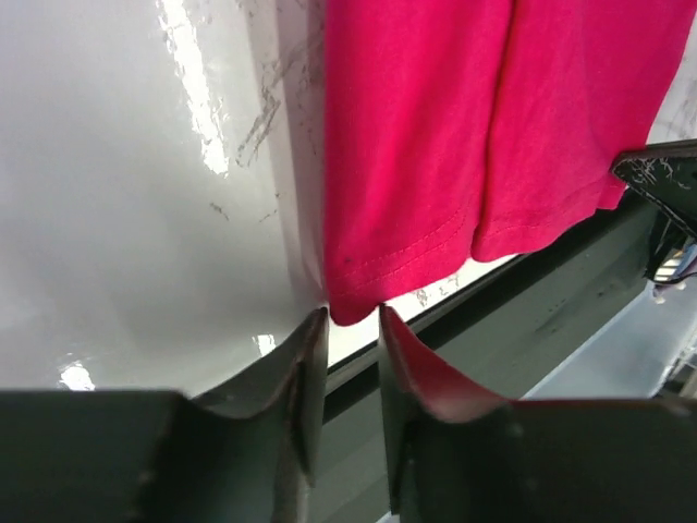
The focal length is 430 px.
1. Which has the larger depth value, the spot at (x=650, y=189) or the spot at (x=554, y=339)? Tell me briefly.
The spot at (x=554, y=339) lies farther out.
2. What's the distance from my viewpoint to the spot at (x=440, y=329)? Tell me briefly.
21.4 centimetres.
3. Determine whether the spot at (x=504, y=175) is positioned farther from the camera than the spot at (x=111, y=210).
Yes.
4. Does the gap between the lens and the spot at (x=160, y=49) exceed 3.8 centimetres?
Yes.
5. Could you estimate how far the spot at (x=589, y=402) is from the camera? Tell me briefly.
Depth: 3.3 centimetres.
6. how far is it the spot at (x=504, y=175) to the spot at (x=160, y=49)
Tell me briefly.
My estimate is 12.7 centimetres.
